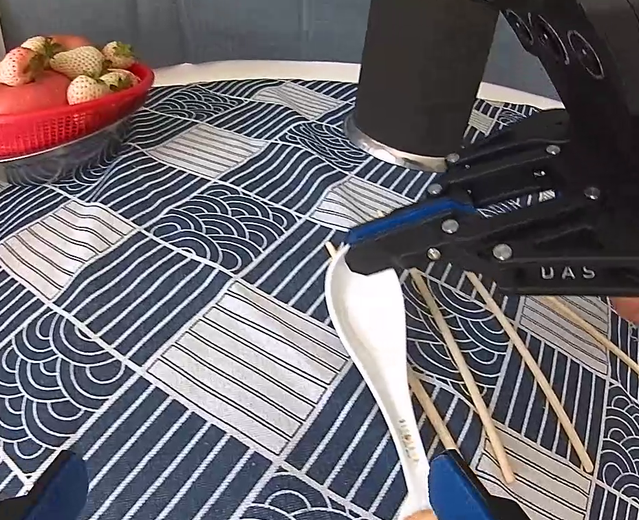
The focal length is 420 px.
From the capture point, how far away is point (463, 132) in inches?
14.20

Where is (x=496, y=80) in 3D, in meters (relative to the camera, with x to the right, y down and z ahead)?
(0.307, -0.314, 0.635)

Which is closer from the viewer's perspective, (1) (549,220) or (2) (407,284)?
(1) (549,220)

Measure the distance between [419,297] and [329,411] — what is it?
3.66 inches

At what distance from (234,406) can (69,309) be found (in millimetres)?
105

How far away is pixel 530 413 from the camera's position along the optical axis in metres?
0.194

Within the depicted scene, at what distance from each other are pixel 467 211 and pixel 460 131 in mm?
217

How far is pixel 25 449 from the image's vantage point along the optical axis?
13.6 centimetres

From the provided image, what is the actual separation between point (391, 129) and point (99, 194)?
237mm

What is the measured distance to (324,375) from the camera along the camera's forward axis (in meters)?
0.191

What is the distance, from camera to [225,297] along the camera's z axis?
217 mm

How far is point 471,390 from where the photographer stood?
0.195 m

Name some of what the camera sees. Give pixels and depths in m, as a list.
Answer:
- spoon [385, 383]: 0.183 m
- black cylindrical utensil holder [423, 74]: 0.308 m

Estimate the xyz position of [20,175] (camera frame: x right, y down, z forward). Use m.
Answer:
(-0.220, -0.075, 0.260)

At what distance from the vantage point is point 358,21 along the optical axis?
1.708 feet

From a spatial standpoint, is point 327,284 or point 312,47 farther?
point 312,47

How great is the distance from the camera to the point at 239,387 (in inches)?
7.08

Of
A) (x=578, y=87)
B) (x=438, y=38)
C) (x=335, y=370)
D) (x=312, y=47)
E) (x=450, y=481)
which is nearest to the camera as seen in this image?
(x=450, y=481)
